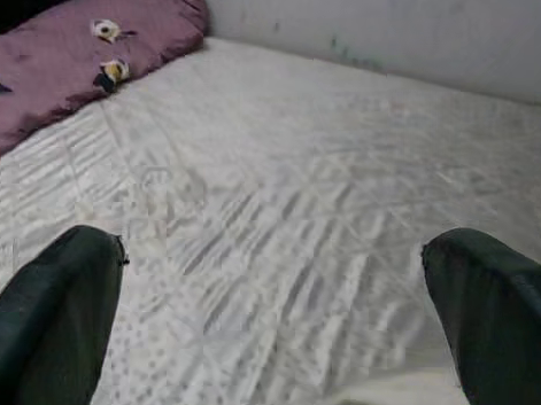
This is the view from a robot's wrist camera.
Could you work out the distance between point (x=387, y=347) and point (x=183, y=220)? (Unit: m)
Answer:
approximately 0.341 meters
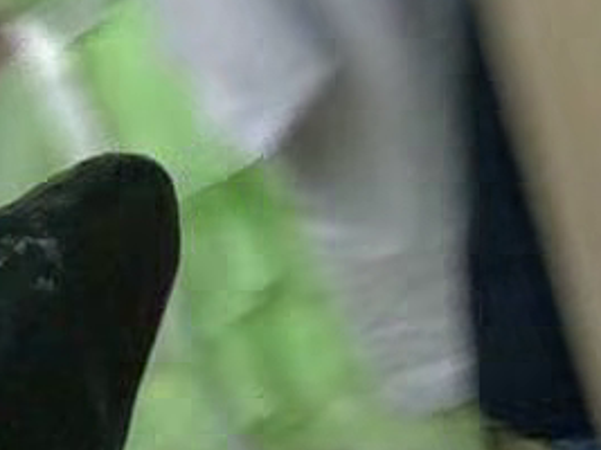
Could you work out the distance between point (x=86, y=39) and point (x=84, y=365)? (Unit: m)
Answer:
approximately 0.500 meters
